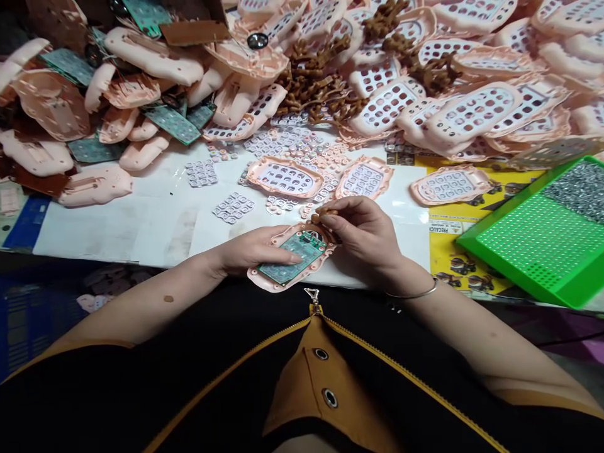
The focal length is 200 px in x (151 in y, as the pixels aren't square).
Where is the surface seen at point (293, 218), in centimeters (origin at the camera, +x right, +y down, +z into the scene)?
(-1.5, -1.6, 30.1)

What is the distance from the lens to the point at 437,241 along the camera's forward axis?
330 millimetres

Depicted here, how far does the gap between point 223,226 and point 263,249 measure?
11.2 cm

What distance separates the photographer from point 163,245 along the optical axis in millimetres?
267

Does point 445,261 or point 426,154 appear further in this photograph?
point 426,154

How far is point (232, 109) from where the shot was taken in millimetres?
279

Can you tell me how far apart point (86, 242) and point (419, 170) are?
533 mm

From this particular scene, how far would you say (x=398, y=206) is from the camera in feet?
1.097

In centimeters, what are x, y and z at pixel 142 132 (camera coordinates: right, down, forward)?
(-22.8, -17.9, 25.0)

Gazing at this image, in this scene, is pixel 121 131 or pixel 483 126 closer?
pixel 121 131

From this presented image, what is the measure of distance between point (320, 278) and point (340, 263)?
0.130 feet

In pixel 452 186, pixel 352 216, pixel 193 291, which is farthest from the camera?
pixel 452 186

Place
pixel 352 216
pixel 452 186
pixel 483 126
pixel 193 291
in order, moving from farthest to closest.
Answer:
pixel 452 186 → pixel 483 126 → pixel 352 216 → pixel 193 291

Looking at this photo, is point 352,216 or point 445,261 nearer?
point 352,216

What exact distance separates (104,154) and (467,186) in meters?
0.572

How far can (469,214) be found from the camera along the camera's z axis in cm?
35.5

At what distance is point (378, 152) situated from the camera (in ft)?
1.148

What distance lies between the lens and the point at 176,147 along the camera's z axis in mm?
300

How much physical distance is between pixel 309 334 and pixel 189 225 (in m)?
0.237

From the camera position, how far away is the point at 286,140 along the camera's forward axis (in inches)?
12.83

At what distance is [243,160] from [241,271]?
0.228 metres

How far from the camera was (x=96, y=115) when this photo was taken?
0.258 metres

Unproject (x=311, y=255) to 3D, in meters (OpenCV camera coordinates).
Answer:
(0.009, 0.046, 0.243)
